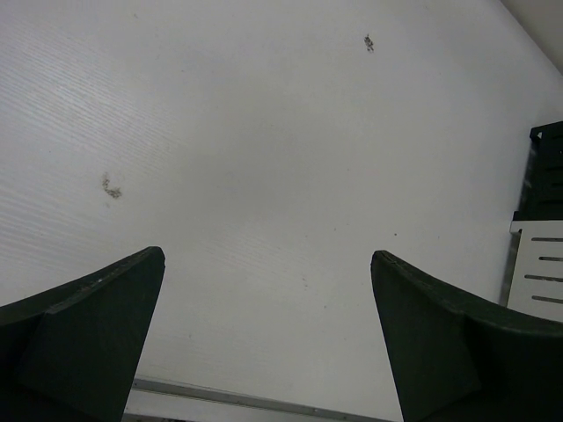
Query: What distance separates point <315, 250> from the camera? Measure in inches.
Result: 15.0
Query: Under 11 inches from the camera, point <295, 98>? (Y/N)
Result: N
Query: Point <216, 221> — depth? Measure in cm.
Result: 32.9
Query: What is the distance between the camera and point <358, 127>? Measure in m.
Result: 0.419
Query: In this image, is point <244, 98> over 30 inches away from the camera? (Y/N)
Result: N
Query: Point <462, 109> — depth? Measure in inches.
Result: 20.5
